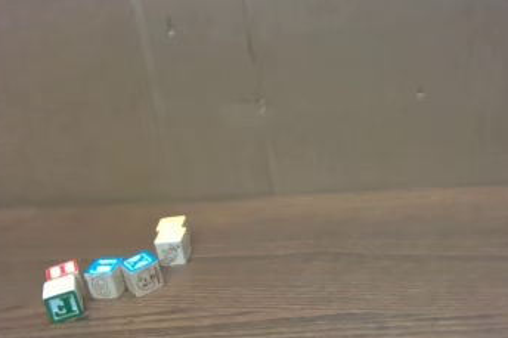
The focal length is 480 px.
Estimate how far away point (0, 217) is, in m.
0.737
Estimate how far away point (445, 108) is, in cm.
55.2
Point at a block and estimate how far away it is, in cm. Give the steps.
Position in the image: (139, 267)
Edges: (134, 256), (150, 291)
Span in the image = √((150 - 134)² + (291 - 256)²) = 38 px
Physical span ≈ 3.8 cm
Distance = focal length × physical span / span in the image = 480 × 3.8 / 38 = 48.0 cm
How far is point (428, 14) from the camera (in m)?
0.513
